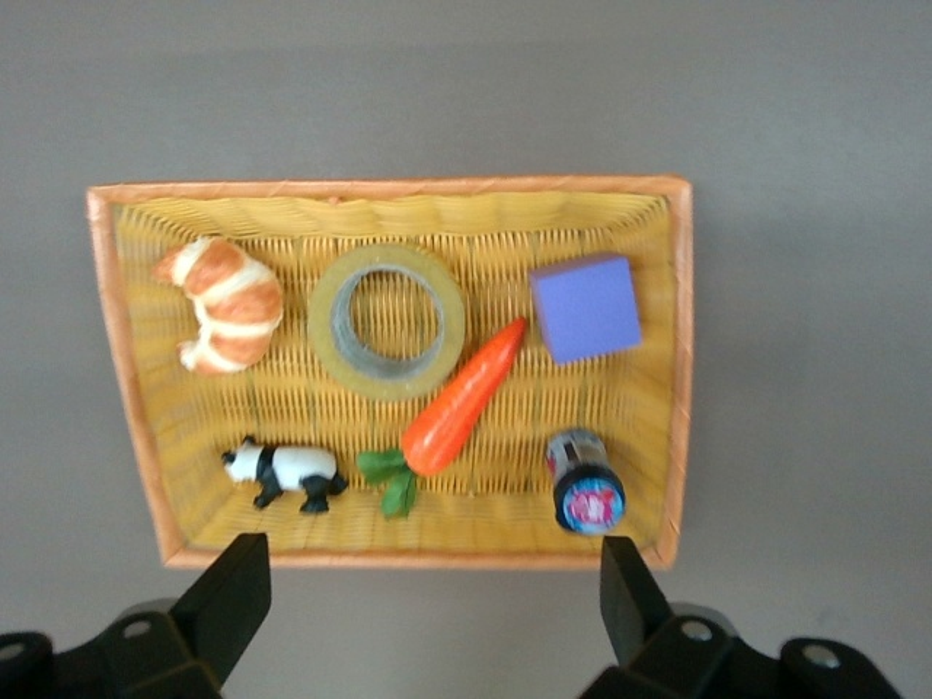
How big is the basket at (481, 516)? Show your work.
Actual size: about 39.6 cm
Opposite edges: (118, 378), (690, 370)
Size in the image = sqrt((690 - 118)^2 + (378 - 370)^2) = 572 px
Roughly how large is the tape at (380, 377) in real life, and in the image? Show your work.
Actual size: about 10.8 cm
Opposite edges: (386, 245), (386, 399)
Size in the image = 399 - 245 = 154 px
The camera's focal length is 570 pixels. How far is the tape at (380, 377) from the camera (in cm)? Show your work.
Depth = focal length * actual size / size in the image = 570 * 10.8 / 154 = 40.0 cm
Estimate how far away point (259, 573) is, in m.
0.144
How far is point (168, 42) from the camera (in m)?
0.398
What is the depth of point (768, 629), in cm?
51.5
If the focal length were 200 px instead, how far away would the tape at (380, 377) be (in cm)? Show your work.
Depth = focal length * actual size / size in the image = 200 * 10.8 / 154 = 14.0 cm
